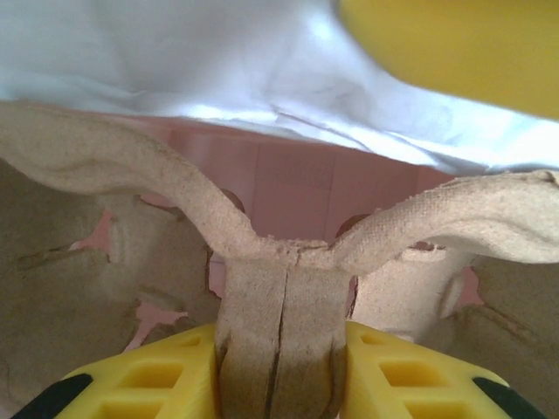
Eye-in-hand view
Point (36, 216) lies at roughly 0.10 metres from the camera.
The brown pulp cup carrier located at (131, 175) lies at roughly 0.07 metres from the camera.
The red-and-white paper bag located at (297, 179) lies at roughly 0.20 metres from the camera.
